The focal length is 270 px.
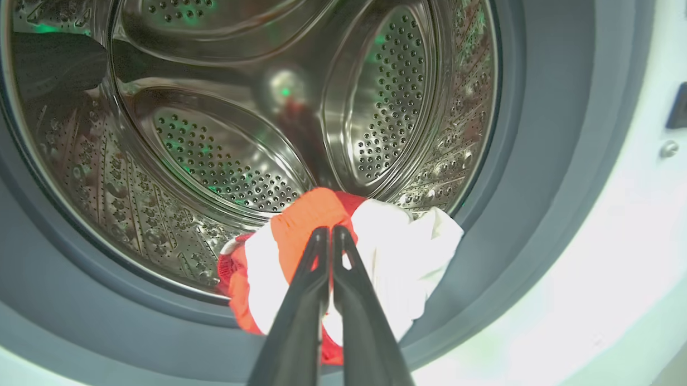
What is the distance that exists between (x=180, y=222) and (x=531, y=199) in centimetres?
44.0

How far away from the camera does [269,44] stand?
0.383 meters

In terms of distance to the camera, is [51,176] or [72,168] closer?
[51,176]

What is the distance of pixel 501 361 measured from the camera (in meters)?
0.167

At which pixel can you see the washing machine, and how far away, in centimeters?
(624, 214), 12.8 centimeters

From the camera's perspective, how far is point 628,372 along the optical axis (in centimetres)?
16.5

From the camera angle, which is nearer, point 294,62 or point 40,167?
point 40,167

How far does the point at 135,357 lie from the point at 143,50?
1.289 ft

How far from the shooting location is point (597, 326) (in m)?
0.158

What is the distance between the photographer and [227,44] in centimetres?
37.8

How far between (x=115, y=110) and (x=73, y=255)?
0.296 metres

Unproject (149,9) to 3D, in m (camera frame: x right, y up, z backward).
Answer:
(-0.248, 0.236, -0.342)

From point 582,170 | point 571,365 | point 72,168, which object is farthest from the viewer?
point 72,168

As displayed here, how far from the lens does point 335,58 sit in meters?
0.398

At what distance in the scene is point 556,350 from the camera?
0.166m

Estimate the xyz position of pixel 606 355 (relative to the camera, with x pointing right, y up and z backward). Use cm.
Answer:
(16.4, -10.1, -15.7)

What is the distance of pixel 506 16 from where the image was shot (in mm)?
148

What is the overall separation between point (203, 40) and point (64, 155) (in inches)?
8.79
